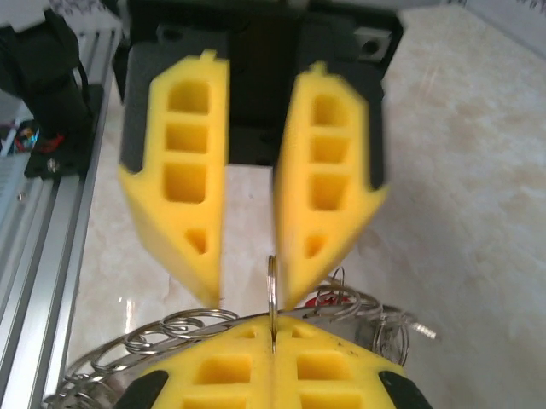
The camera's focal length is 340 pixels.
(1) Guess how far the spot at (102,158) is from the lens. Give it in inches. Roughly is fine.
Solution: 16 in
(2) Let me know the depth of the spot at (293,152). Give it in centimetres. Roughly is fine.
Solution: 9 cm
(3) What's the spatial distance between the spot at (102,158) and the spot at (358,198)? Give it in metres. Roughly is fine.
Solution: 0.41 m
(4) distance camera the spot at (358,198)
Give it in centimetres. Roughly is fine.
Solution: 9 cm
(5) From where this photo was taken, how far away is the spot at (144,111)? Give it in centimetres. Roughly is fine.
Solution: 8 cm
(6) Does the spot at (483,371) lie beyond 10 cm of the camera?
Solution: yes
